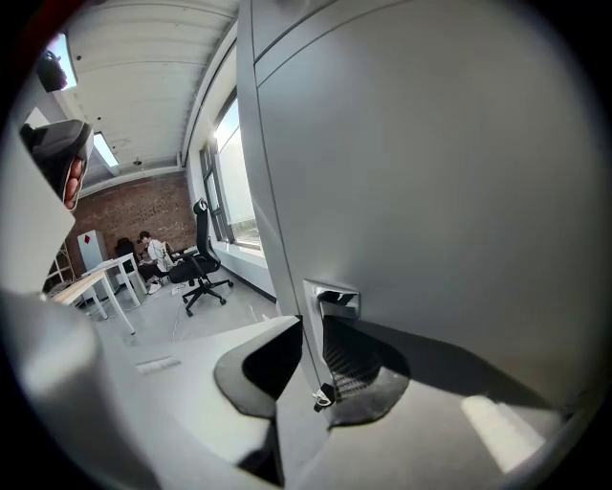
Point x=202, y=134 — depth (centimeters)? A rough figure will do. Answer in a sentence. Relative to the camera, point x=202, y=134 sits at a depth of 209 centimeters.
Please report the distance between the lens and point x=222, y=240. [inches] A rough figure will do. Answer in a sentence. The distance between the lens and point x=222, y=240 is 126 inches.
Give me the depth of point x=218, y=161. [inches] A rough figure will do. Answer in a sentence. The camera sees point x=218, y=161 at a depth of 86 inches.
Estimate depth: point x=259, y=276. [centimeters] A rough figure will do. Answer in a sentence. In this image, the depth of point x=259, y=276 is roughly 144 centimeters.
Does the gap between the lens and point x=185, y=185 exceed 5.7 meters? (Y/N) N
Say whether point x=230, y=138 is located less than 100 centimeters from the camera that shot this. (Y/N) N
